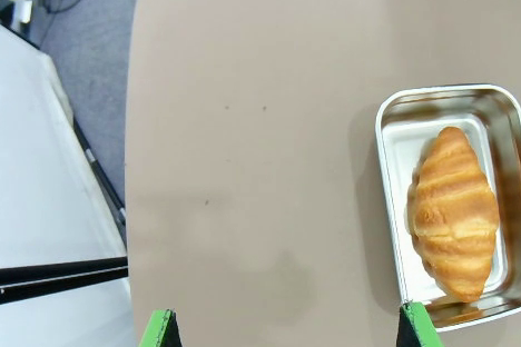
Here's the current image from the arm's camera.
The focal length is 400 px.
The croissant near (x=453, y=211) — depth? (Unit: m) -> I'd estimate 0.293 m.
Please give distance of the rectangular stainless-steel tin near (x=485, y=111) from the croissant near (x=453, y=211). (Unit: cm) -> ~10.1 cm
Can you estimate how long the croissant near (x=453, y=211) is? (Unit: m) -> About 0.125 m, I think.
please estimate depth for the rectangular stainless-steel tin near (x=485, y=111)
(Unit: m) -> Estimated at 0.319 m.
